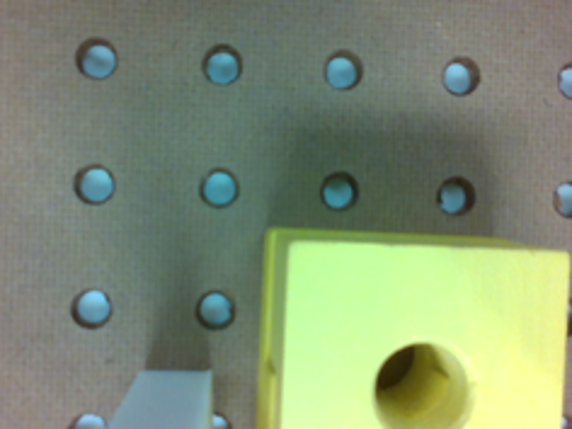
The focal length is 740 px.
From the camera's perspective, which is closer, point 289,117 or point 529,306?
point 529,306

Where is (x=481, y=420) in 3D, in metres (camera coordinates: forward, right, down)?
(0.132, 0.033, 0.035)

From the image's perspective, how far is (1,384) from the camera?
5.84 inches

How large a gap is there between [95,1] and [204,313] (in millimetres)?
68

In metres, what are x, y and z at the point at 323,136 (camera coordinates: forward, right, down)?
(0.156, 0.008, -0.016)

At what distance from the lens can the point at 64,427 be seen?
0.151 m

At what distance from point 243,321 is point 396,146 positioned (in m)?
0.049

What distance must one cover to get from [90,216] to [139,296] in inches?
0.75

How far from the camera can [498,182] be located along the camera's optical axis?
0.162 m

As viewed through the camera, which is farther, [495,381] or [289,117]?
[289,117]

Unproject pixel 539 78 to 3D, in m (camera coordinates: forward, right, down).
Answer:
(0.162, 0.054, -0.029)

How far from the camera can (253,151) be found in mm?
154

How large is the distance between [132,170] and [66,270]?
2.4cm

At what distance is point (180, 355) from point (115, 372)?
0.014 metres

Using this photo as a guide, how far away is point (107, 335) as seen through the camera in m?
0.151

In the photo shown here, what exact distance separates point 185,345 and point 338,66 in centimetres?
6.7

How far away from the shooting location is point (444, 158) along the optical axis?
0.524 ft

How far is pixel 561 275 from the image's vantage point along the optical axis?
0.131m

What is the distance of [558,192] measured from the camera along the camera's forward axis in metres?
0.166

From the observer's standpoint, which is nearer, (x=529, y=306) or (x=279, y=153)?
(x=529, y=306)

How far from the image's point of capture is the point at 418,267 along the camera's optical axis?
0.419 feet
